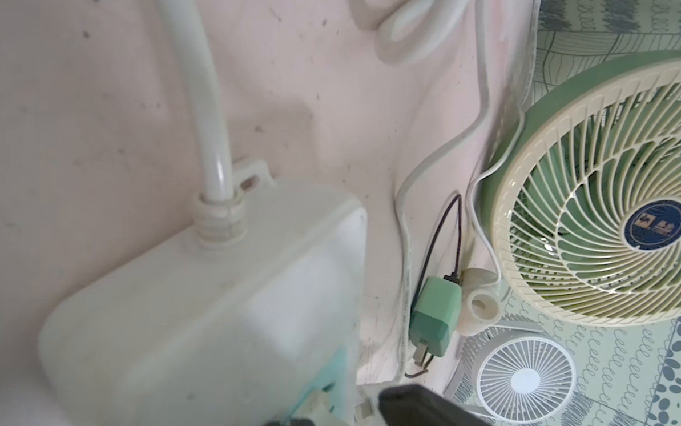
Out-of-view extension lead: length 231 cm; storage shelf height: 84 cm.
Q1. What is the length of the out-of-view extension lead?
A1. The extension lead is 231 cm long.

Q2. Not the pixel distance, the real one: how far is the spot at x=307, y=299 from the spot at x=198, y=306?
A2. approximately 3.0 centimeters

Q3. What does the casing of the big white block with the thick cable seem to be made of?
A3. It seems to be made of hard plastic.

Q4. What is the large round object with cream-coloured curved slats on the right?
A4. An electric fan

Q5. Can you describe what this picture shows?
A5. A close view of a white electrical block with a thick cable on a pale pink surface, with white cords, a green plug-in adapter and two fans nearby on patterned material.

